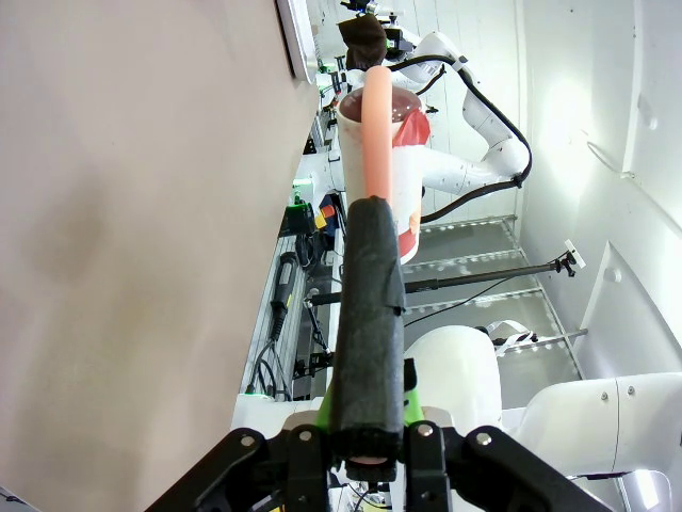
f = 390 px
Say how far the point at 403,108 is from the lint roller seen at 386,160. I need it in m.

~0.03m

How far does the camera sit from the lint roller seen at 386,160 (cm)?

~15cm

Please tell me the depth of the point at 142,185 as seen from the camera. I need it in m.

~0.22m

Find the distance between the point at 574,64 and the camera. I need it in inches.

~92in

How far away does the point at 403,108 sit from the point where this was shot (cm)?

~16cm

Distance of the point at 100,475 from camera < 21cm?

Yes

